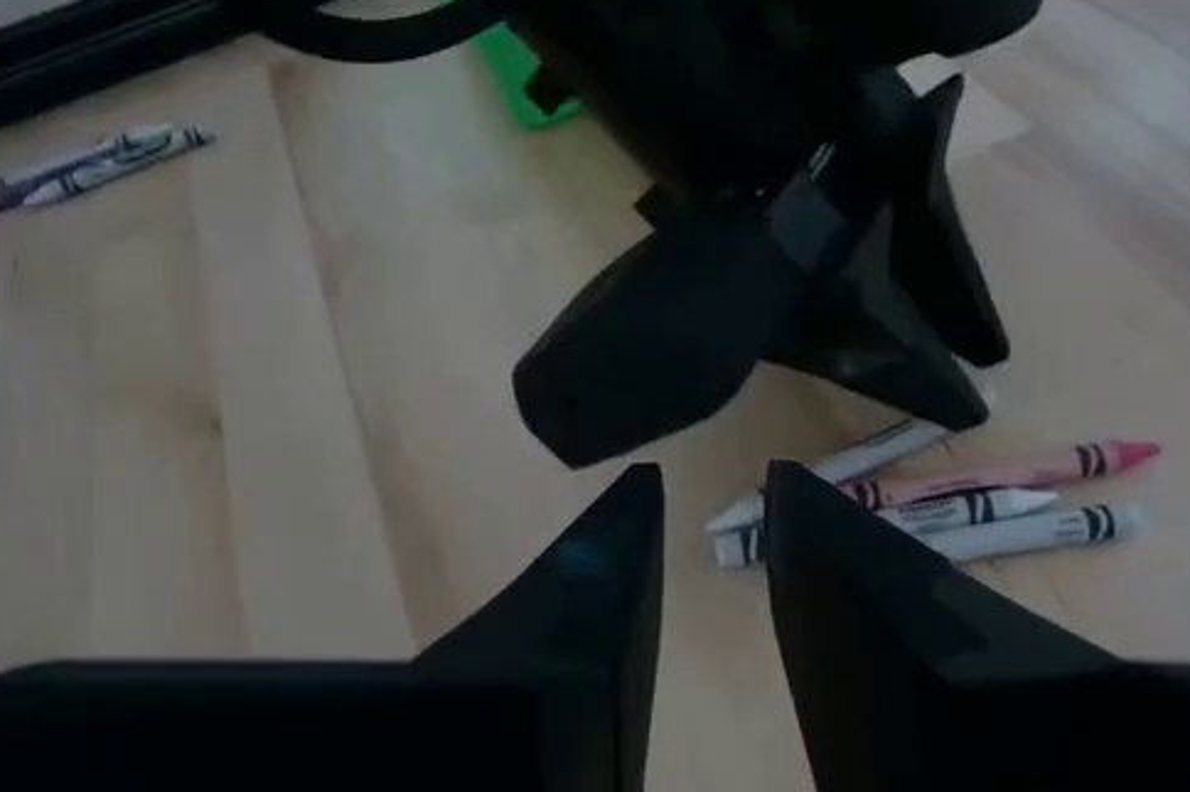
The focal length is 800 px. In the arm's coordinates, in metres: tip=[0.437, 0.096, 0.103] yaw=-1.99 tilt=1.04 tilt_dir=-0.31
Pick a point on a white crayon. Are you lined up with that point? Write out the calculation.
White crayon: at (1087, 525)
Going straight down, the gripper lands at: (772, 709)
Gap right in the picture ~ 0.086 m
Gap up in the picture ~ 0.040 m
Picture right, in the arm's axes = (cos(yaw), sin(yaw)) = (cos(-1.99), sin(-1.99)) = (-0.407, -0.913)
Picture up, in the arm's axes = (-sin(yaw), cos(yaw)) = (0.913, -0.407)
Move = gap right * picture right + gap up * picture up = 0.086 * (-0.407, -0.913) + 0.040 * (0.913, -0.407) = (0.002, -0.095) m
Target = tip + move = (0.437, 0.096) + (0.002, -0.095) = (0.439, 0.001) m
Distance to move = sqrt(0.002**2 + (-0.095)**2) = 0.095 m
Lined up (within 0.02 m)? 0.095 >= 0.02, so no
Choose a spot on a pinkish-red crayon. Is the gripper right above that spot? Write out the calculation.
Pinkish-red crayon: at (1105, 458)
Going straight down, the gripper lands at: (772, 709)
Gap right in the picture ~ 0.097 m
Gap up in the picture ~ 0.060 m
Picture right, in the arm's axes = (cos(yaw), sin(yaw)) = (cos(-1.99), sin(-1.99)) = (-0.407, -0.913)
Picture up, in the arm's axes = (-sin(yaw), cos(yaw)) = (0.913, -0.407)
Move = gap right * picture right + gap up * picture up = 0.097 * (-0.407, -0.913) + 0.060 * (0.913, -0.407) = (0.015, -0.113) m
Target = tip + move = (0.437, 0.096) + (0.015, -0.113) = (0.452, -0.017) m
Distance to move = sqrt(0.015**2 + (-0.113)**2) = 0.114 m
Lined up (within 0.02 m)? 0.114 >= 0.02, so no
